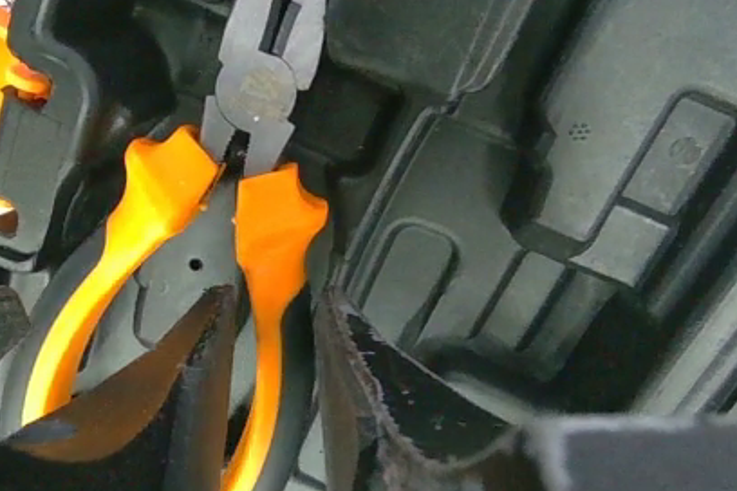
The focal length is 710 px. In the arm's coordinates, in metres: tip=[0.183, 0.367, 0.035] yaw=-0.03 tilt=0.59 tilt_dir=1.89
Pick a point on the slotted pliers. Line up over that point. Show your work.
Slotted pliers: at (273, 37)
Going straight down, the gripper lands at: (274, 303)
Offset right in the picture: about -0.001 m
Offset up in the picture: about 0.054 m
Picture right, in the arm's axes = (cos(yaw), sin(yaw)) = (cos(-0.03), sin(-0.03)) = (1.000, -0.030)
Picture up, in the arm's axes = (-sin(yaw), cos(yaw)) = (0.030, 1.000)
Move = offset right * picture right + offset up * picture up = -0.001 * (1.000, -0.030) + 0.054 * (0.030, 1.000) = (0.001, 0.054) m
Target = tip + move = (0.183, 0.367) + (0.001, 0.054) = (0.184, 0.421) m
Distance to move = sqrt(0.001^2 + 0.054^2) = 0.054 m
Lined up to begin with (within 0.02 m)? 0.054 >= 0.02, so no
